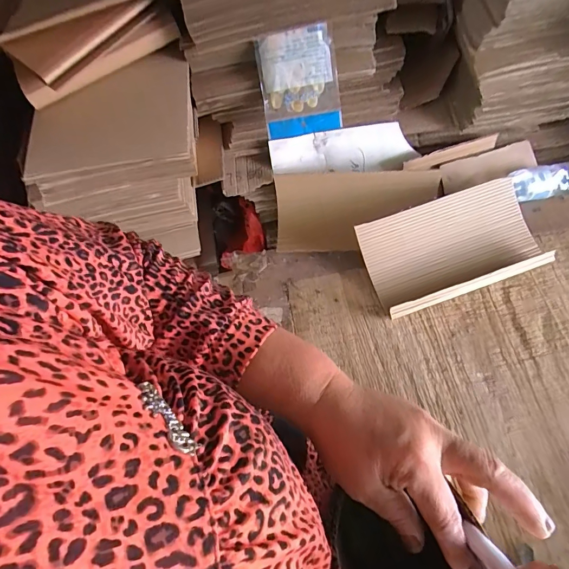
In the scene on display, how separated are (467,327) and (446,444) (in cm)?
51.4

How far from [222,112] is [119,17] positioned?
221mm

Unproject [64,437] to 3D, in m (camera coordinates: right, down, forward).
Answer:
(-0.079, 0.055, 0.139)

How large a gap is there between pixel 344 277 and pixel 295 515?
0.599 metres

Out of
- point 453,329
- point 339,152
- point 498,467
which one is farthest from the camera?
point 339,152

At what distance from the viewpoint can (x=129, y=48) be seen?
620 mm

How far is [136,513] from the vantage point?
0.145 m

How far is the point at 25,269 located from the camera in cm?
18.5

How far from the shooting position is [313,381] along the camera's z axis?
0.281 meters

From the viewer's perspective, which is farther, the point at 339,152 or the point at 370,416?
the point at 339,152

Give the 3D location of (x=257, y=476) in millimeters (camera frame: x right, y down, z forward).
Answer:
(-13, 92, 187)

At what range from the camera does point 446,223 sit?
0.748m

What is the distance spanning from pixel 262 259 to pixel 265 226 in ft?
0.387

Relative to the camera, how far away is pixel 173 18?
61.2 centimetres

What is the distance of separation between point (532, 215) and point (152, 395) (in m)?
0.836

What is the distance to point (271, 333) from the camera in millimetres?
306

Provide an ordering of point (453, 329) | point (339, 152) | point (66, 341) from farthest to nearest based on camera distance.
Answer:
point (339, 152) > point (453, 329) > point (66, 341)

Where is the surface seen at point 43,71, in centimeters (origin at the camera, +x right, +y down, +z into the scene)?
(-36.2, -32.0, 58.1)

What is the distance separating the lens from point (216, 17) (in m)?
0.602

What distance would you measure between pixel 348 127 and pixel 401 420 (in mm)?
645

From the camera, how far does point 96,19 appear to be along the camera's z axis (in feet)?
1.761

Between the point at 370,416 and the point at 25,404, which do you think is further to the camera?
the point at 370,416

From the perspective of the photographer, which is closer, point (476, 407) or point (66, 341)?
point (66, 341)
